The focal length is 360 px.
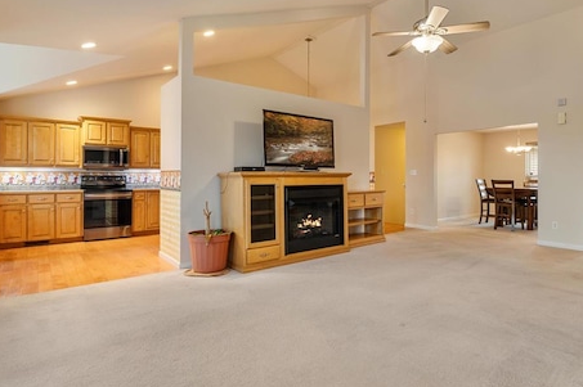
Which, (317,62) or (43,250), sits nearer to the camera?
(43,250)

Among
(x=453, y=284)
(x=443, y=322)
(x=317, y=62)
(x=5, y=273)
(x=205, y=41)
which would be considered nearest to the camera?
(x=443, y=322)

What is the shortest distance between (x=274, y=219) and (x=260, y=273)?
0.69 metres

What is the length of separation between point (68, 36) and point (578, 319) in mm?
5719

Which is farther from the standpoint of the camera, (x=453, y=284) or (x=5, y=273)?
(x=5, y=273)

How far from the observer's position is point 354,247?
554cm

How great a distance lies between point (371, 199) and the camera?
5.94m

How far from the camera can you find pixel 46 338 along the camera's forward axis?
8.62 ft

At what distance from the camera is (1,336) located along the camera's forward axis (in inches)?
106

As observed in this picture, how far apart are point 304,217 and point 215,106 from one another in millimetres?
1875

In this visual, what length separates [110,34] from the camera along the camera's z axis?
444 centimetres

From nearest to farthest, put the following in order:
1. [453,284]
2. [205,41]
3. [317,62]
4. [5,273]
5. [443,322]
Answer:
[443,322], [453,284], [5,273], [205,41], [317,62]

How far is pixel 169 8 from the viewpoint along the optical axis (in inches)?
161

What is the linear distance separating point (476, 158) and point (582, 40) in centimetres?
475

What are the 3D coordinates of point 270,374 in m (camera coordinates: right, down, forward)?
(-0.10, 1.00, 2.00)

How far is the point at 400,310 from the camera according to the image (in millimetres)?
2864

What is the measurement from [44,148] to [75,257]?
90.3 inches

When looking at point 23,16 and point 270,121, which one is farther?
point 270,121

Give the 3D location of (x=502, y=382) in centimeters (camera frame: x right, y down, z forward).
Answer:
(113, 101, 180)

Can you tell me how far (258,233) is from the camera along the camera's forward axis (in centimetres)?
437

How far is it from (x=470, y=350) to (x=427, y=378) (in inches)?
18.9

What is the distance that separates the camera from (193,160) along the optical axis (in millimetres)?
4597

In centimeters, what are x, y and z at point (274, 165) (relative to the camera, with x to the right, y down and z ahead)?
(-21, -40, 509)
